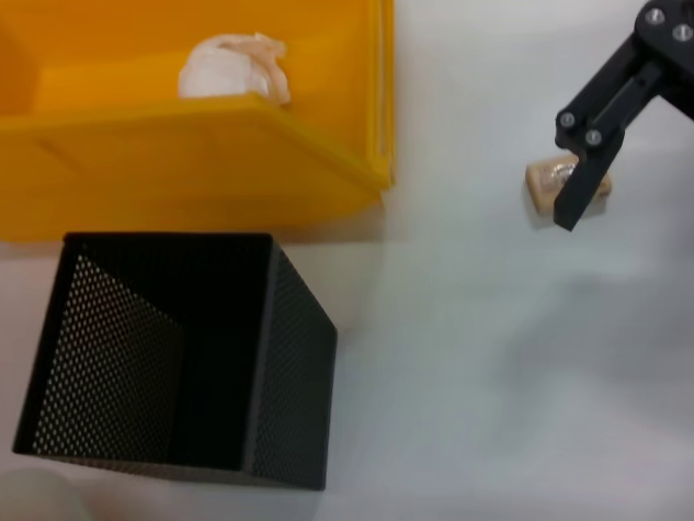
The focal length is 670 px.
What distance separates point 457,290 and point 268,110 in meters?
0.132

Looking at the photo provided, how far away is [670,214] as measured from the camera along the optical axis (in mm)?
303

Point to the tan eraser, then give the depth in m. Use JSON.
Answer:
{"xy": [545, 188], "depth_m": 0.305}

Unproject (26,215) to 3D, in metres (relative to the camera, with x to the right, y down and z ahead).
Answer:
(-0.151, -0.021, 0.316)

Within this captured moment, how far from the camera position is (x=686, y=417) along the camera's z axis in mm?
270

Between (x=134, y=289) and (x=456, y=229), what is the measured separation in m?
0.149

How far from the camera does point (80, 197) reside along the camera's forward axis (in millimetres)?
295

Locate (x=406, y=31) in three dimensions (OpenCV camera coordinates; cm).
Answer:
(3.2, -12.5, 36.8)

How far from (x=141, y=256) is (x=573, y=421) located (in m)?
0.183

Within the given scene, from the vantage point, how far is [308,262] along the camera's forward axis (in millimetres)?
324

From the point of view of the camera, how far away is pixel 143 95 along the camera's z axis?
1.236 ft

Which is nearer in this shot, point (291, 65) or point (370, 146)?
point (370, 146)

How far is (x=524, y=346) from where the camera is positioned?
0.957ft

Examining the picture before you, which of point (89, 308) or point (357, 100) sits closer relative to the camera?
point (89, 308)

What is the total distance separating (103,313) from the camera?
9.54 inches

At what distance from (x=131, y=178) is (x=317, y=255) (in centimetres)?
9.5

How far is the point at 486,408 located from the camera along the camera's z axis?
0.284m

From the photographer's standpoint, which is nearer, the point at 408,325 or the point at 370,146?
the point at 370,146
